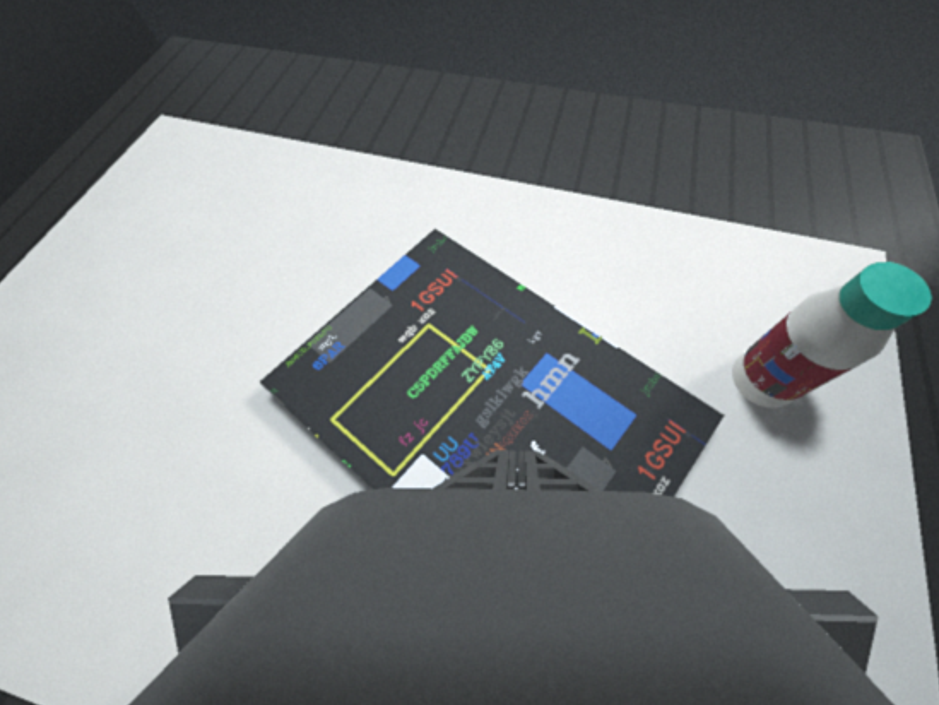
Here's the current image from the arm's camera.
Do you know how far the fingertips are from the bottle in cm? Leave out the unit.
18.1
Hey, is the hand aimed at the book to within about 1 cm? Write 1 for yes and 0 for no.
0
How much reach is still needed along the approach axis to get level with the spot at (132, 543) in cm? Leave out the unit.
8.5
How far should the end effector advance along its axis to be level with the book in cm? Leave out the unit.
12.8
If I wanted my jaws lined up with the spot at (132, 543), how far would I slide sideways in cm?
left: 23.0
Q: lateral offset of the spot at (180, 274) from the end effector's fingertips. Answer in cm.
left: 27.0
